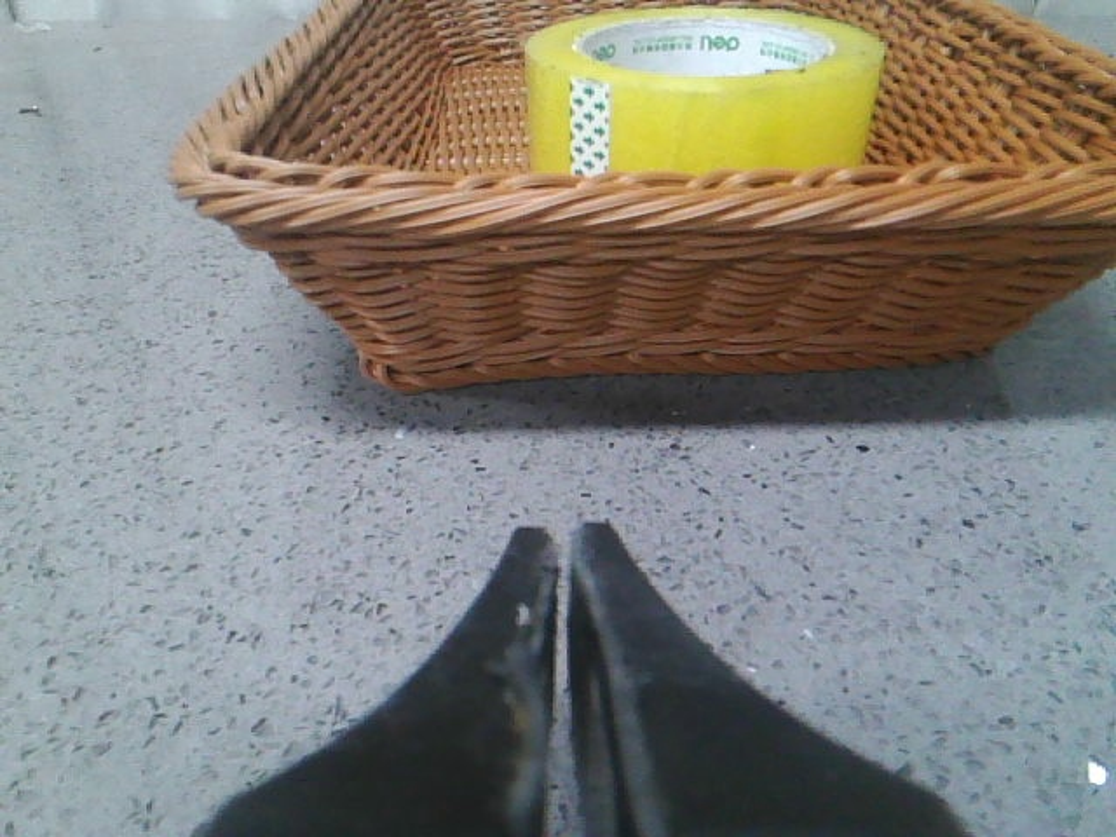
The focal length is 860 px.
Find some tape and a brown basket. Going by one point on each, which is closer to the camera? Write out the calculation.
Tape: pixel (691, 88), depth ~ 23.4 cm
Brown basket: pixel (912, 286), depth ~ 20.0 cm
Compare the depths: 20.0 < 23.4
Closer: brown basket
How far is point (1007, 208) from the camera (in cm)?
17.2
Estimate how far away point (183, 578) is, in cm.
18.1
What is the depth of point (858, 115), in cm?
25.5
